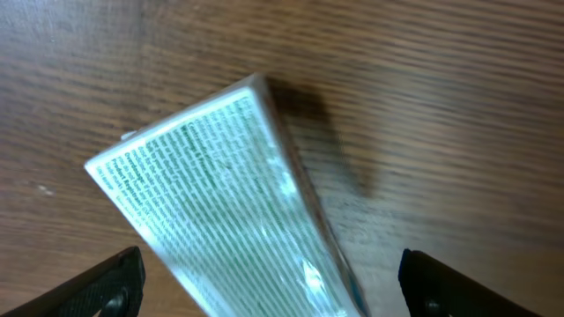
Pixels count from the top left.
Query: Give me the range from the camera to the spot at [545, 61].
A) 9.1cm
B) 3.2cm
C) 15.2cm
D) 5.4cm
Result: A
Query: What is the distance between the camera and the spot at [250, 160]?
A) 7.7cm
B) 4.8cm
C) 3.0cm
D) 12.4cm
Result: A
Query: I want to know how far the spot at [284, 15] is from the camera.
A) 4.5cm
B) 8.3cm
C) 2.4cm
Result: B
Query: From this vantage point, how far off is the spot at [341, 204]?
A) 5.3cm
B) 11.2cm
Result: B
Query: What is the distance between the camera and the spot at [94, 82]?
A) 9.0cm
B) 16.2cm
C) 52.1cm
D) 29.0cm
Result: A
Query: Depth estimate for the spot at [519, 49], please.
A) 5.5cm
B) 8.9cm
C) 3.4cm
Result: B
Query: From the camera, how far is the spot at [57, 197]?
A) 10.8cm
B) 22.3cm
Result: A
